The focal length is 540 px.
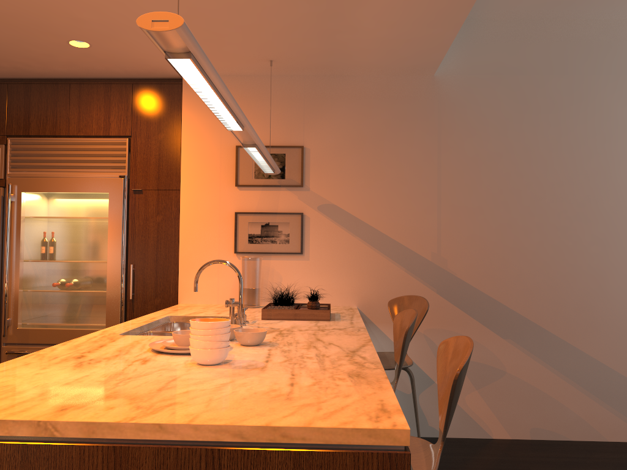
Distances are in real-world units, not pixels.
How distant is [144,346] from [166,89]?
2443 millimetres

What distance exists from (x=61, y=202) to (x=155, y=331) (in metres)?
1.77

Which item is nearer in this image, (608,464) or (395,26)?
(395,26)

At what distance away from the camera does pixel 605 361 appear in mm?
3820

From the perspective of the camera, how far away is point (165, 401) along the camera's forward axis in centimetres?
138

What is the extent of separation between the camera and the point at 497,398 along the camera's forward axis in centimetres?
384

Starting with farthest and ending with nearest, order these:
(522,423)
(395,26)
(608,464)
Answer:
(522,423) > (608,464) > (395,26)

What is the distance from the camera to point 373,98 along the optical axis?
12.9 feet

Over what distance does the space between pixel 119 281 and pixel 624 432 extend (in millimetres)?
3751

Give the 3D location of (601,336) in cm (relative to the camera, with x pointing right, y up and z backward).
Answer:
(203, -71, -383)

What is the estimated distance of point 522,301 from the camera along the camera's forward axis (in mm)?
3853

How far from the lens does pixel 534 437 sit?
12.5 ft

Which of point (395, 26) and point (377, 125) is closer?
point (395, 26)

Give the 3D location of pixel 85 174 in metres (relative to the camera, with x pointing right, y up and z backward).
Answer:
(-1.69, 0.45, -4.03)

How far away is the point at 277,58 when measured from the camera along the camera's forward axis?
11.9 ft

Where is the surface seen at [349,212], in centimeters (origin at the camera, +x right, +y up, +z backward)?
(26, 16, -392)

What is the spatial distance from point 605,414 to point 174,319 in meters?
3.03

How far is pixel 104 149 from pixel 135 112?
1.17 feet

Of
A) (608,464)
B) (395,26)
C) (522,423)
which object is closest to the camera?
(395,26)

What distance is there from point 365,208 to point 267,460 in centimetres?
285

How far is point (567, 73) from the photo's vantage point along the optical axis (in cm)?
389

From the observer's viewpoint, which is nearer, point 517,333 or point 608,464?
point 608,464

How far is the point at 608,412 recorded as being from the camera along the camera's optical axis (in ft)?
12.5
